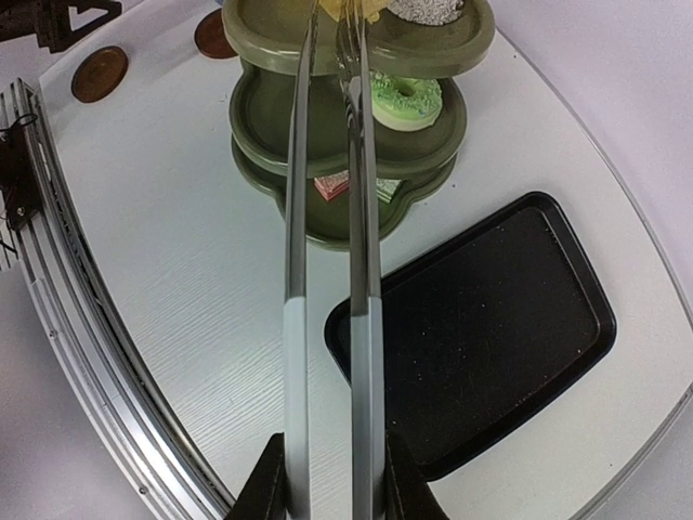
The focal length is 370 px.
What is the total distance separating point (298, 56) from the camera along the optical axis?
0.179m

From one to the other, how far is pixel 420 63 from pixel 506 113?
1.162 feet

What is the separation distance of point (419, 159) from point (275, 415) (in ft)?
1.049

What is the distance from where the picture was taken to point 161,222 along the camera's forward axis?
440 millimetres

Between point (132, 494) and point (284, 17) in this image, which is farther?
point (132, 494)

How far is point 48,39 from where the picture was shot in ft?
0.865

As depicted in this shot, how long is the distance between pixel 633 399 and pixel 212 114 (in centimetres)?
73.6

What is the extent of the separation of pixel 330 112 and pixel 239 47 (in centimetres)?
13.4

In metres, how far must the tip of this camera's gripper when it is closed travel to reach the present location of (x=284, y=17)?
0.238

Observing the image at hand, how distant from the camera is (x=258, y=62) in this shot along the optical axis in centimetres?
19.2

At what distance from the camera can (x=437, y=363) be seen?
417 mm

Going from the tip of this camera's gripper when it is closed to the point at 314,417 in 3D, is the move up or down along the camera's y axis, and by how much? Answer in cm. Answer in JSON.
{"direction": "down", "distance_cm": 13.0}

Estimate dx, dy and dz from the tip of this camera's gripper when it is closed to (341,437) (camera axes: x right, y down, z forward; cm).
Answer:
(0.4, 15.5, 31.0)

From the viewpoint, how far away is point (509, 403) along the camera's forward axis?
0.409 meters

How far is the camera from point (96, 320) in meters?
0.414

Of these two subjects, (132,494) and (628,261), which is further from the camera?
(628,261)

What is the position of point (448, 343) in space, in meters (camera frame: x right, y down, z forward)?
(0.130, 0.099, 0.420)

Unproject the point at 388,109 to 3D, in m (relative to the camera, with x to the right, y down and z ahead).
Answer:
(0.041, -0.126, 0.293)

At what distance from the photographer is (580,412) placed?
0.406 meters

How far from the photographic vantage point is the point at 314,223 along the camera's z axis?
434mm

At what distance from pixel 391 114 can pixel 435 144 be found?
48 mm

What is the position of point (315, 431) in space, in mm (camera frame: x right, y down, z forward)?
(-27, 200, 404)

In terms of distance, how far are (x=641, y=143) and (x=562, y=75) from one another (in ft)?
0.521

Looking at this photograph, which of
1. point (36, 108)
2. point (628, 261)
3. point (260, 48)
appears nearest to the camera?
point (260, 48)

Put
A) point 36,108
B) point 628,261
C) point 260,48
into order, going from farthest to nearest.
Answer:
point 36,108
point 628,261
point 260,48

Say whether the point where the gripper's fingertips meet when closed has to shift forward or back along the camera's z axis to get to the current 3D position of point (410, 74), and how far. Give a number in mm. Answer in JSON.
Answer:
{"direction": "forward", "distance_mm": 104}

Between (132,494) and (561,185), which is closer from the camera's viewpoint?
(132,494)
